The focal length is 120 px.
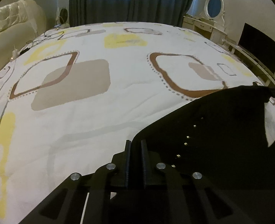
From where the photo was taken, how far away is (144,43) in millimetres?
449

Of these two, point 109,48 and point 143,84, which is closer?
point 143,84

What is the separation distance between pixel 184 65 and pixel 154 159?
346 millimetres

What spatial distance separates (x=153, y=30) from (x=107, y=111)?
853 mm

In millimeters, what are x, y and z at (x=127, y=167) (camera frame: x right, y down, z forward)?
(-7, 40, 78)

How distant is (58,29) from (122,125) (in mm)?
1464

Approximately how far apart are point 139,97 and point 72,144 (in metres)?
0.143

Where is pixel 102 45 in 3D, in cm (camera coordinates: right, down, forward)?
(-14.0, -26.7, 40.2)

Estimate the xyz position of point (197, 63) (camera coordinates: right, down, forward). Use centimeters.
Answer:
(23.1, -18.6, 38.2)

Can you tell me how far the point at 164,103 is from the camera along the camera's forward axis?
215 mm

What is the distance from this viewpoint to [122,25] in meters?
0.788

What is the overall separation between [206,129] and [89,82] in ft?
0.820

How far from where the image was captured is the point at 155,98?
222mm

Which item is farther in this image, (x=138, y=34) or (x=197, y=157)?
(x=138, y=34)

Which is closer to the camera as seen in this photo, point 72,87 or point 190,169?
point 190,169

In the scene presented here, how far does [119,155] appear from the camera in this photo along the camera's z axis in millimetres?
96

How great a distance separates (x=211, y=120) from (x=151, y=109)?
0.112 metres

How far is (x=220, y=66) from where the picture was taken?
1.408 ft

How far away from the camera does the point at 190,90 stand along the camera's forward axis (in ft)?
0.835

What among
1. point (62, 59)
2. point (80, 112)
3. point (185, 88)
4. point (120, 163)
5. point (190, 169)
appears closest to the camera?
point (120, 163)

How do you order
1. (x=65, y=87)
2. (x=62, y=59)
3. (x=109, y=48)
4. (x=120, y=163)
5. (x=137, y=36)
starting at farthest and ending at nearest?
(x=137, y=36), (x=109, y=48), (x=62, y=59), (x=65, y=87), (x=120, y=163)

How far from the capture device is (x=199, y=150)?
0.488 ft

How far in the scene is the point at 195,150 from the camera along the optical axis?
0.486 feet
